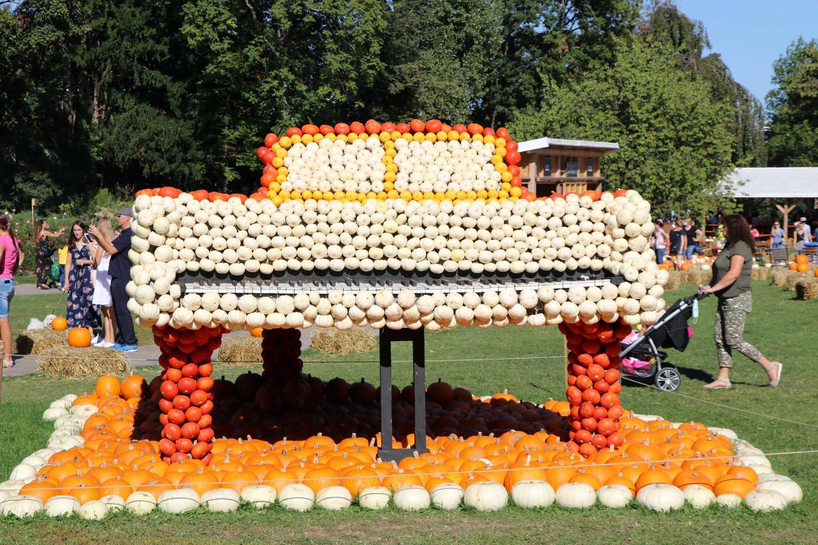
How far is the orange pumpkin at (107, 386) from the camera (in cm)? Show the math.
Edge pixels: (95, 386), (120, 386)
Real size ≈ 27.7 cm
Size in the image = 120 - 95 = 25 px
Focal length ≈ 850 px
Depth = focal length × real size / size in the image = 850 × 27.7 / 25 = 941.8 cm
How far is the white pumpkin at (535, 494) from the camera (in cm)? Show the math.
Edge pixels: (510, 494), (555, 494)
Real size ≈ 30.9 cm
Size in the image = 555 - 510 = 45 px
Depth = focal length × real size / size in the image = 850 × 30.9 / 45 = 583.7 cm
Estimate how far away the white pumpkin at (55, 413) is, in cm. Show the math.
Edge pixels: (42, 414), (68, 414)
Real size ≈ 27.0 cm
Size in the image = 68 - 42 = 26 px
Depth = focal length × real size / size in the image = 850 × 27.0 / 26 = 882.7 cm
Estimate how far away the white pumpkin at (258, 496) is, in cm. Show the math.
Edge pixels: (240, 498), (277, 494)
Real size ≈ 25.1 cm
Size in the image = √((277 - 240)² + (498 - 494)²) = 37 px
Depth = focal length × real size / size in the image = 850 × 25.1 / 37 = 576.6 cm
